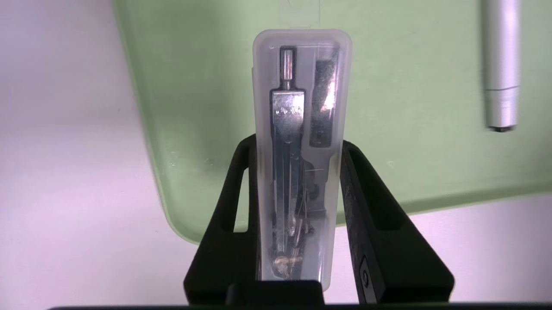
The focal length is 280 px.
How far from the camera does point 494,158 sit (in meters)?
0.254

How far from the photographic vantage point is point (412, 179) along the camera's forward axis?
0.251 meters

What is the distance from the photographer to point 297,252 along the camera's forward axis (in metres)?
0.155

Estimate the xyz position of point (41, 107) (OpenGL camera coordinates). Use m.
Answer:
(-0.176, 0.037, -0.207)

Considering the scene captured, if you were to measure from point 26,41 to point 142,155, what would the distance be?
0.360 ft

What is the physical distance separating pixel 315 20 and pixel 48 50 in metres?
0.195

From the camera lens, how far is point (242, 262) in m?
0.083

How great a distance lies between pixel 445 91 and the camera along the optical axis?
23.3cm

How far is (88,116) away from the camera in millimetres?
211

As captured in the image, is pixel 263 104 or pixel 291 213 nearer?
pixel 263 104

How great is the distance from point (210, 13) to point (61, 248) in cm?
23.1

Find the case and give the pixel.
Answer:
[302, 142]

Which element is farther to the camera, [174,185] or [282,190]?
[174,185]

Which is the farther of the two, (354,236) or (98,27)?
(98,27)

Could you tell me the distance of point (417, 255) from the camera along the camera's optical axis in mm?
82

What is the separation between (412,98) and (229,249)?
210 mm

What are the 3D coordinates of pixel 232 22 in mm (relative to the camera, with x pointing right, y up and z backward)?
(-32, 99, -204)

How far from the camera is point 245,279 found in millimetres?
78
